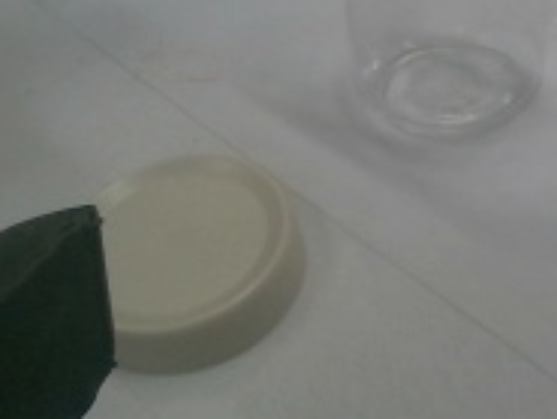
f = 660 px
Camera distance of the lid at 194,263, in millimetres? Roughly is fine. Not visible? Then just say "absent".
=> 227 millimeters
Give me the depth of the surface at 305,100. (Unit: millimetres) Roughly is fine.
=> 307 millimeters
